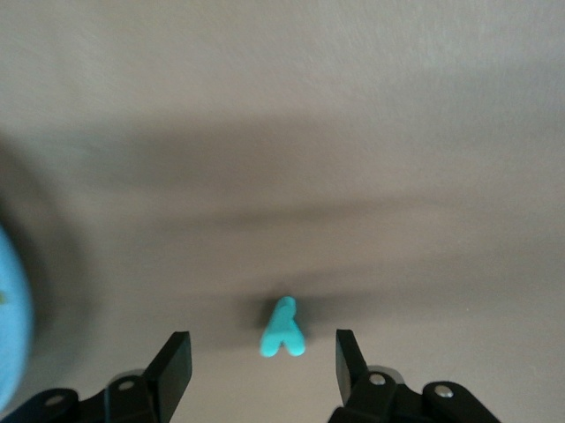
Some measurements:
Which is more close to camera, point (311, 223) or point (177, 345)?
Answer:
Point (177, 345) is closer.
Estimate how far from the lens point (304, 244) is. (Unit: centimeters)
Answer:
I'd estimate 16.9 centimetres.
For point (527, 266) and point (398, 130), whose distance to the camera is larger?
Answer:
Point (527, 266) is more distant.
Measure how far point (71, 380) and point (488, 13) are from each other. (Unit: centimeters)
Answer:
That's roughly 27.8 centimetres.
